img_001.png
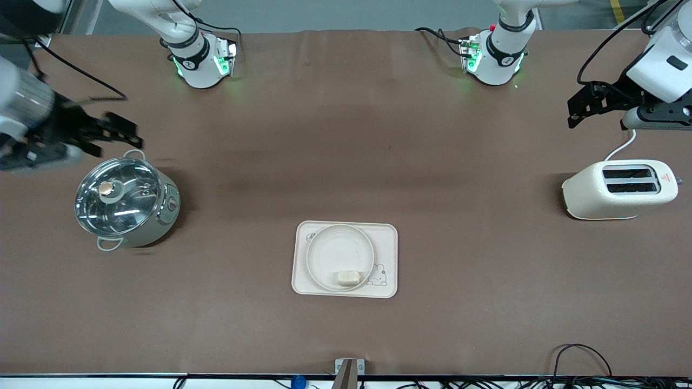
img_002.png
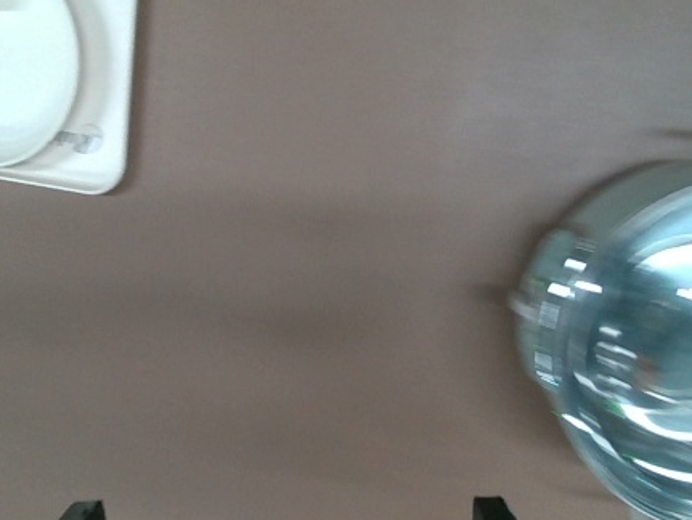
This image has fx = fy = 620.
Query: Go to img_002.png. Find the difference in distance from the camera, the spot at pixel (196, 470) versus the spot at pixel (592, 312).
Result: ~20.3 centimetres
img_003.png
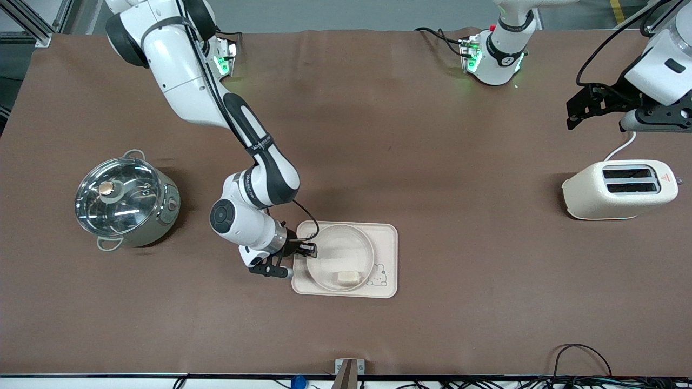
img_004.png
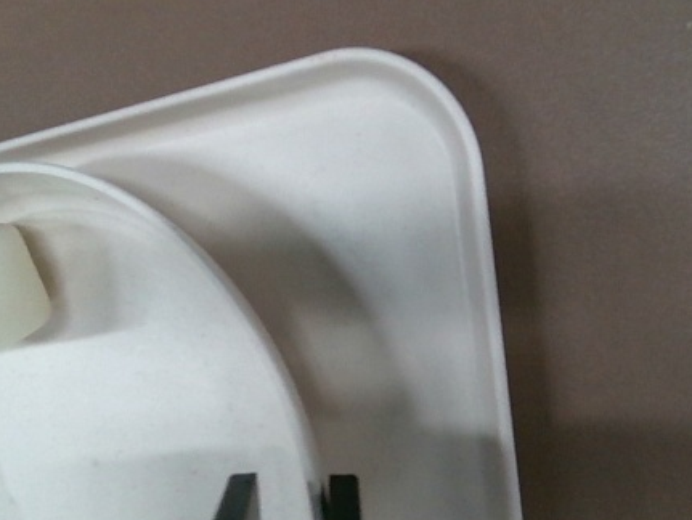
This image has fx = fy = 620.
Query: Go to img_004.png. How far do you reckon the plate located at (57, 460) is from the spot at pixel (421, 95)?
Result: ~18.0 centimetres
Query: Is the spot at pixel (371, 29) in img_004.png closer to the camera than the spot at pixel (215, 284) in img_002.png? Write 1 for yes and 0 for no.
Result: 1
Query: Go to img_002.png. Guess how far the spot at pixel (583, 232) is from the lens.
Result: ~44.1 centimetres
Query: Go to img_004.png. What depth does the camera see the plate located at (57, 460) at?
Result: ~21.9 centimetres
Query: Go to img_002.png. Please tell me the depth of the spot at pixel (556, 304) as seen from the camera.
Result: ~41.8 centimetres
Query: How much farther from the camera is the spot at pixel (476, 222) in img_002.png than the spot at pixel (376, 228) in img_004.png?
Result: 37.3 centimetres
